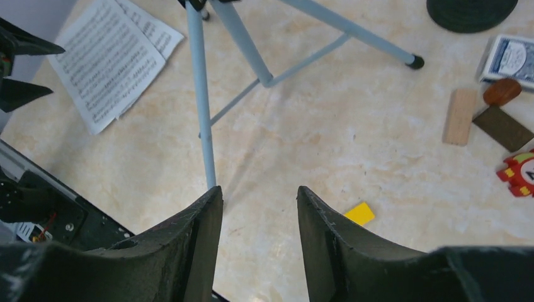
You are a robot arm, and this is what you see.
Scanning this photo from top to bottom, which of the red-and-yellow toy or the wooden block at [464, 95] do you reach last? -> the red-and-yellow toy
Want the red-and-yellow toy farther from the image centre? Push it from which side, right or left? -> left
